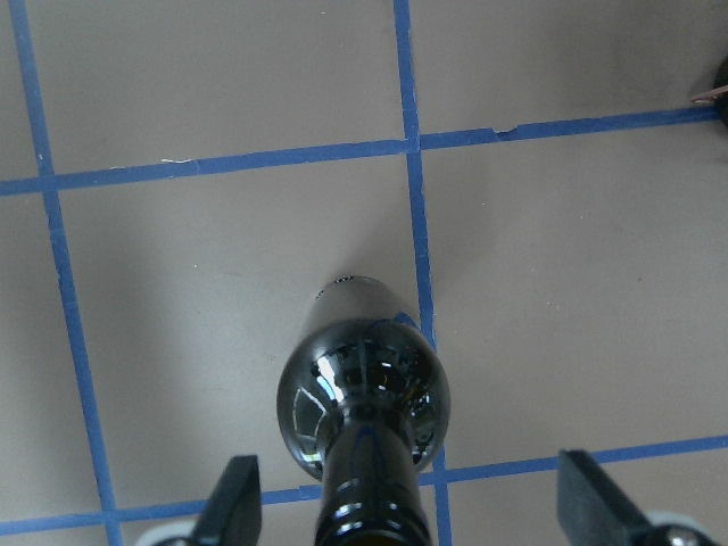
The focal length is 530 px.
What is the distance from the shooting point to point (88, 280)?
35.3cm

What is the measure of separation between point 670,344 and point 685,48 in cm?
20.4

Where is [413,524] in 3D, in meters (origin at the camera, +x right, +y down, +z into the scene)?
(0.010, 0.062, 0.128)

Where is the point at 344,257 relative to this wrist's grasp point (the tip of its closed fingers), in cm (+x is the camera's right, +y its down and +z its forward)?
(-2.9, -6.8, 19.9)

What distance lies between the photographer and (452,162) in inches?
13.88

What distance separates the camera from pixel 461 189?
1.166 ft

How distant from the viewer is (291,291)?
0.36 meters

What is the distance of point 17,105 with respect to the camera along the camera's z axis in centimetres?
33.5

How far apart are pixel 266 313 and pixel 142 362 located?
9.2 centimetres

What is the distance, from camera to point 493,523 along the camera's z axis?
0.39 metres

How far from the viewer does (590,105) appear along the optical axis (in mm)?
351

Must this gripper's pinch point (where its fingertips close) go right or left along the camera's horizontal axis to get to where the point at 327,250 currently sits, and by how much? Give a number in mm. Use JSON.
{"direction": "left", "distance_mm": 40}

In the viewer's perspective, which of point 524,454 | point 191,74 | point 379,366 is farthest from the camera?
point 524,454

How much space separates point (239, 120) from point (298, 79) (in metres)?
0.05

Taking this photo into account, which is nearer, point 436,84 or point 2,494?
point 436,84

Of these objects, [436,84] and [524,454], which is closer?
[436,84]

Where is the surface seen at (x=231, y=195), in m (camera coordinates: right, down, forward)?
(-0.092, -0.050, 0.349)

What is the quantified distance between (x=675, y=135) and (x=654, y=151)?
17 mm

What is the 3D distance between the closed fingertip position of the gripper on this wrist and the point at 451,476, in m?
0.25

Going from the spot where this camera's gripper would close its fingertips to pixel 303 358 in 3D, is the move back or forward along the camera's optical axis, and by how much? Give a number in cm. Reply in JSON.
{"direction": "forward", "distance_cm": 4.8}

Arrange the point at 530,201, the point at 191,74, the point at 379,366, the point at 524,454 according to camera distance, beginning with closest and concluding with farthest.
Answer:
1. the point at 379,366
2. the point at 191,74
3. the point at 530,201
4. the point at 524,454

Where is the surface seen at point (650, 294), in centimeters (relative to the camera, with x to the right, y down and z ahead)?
(19.8, 1.7, 37.2)

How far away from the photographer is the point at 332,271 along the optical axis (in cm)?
36.0

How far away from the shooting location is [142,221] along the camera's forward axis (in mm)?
349

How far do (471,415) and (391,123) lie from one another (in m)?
0.21

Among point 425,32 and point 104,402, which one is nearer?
point 425,32

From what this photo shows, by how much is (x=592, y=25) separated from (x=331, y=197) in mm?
205
